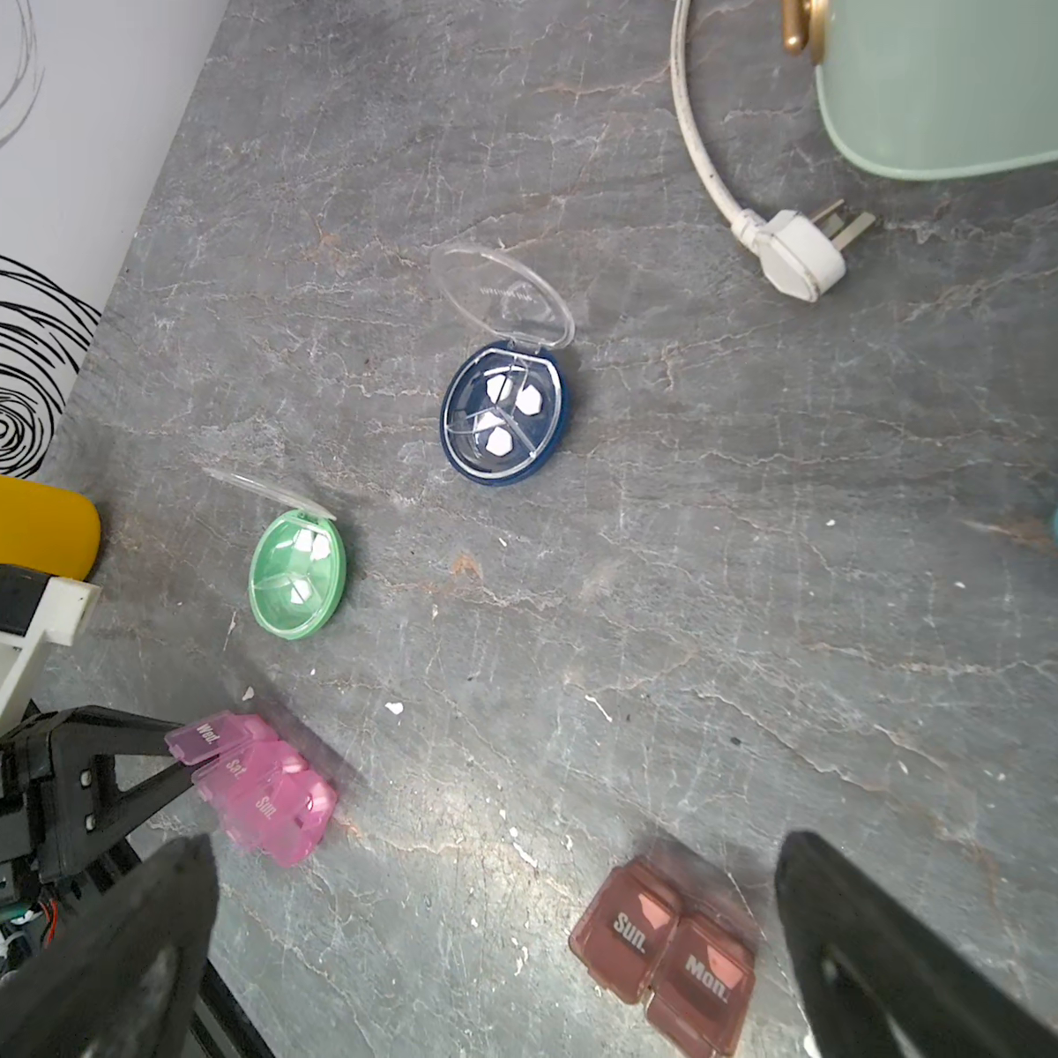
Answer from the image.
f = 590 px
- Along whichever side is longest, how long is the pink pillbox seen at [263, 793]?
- My estimate is 3.7 inches.
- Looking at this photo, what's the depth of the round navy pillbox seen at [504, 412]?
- Approximately 12.2 inches.
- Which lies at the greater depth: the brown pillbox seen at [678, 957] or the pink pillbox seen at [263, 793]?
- I think the pink pillbox.
